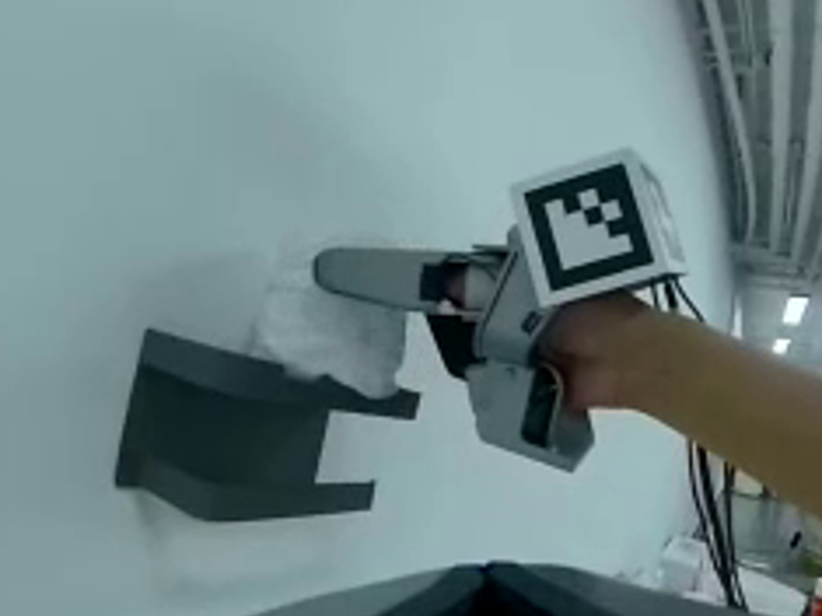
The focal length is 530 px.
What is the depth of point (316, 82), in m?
0.373
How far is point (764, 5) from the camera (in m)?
1.663
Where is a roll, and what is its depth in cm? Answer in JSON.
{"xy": [320, 337], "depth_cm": 29.3}
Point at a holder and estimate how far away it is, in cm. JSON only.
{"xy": [232, 425], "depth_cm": 33.4}
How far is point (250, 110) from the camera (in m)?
0.327
